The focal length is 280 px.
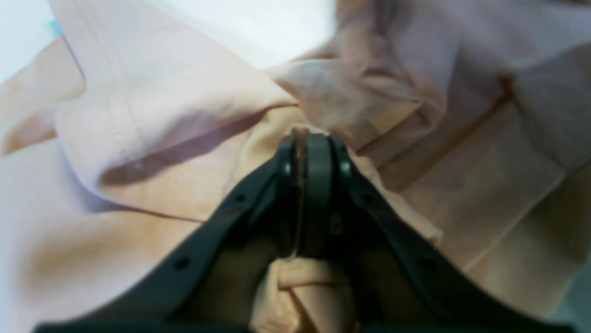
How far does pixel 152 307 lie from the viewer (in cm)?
5.2

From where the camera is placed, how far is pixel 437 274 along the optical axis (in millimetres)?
57

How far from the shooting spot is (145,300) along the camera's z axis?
54 mm

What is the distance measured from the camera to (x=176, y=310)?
52 millimetres

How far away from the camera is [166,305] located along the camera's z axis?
0.052 m

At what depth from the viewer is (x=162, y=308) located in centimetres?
5.2

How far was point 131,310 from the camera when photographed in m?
0.052

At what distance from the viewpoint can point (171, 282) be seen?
0.058 metres
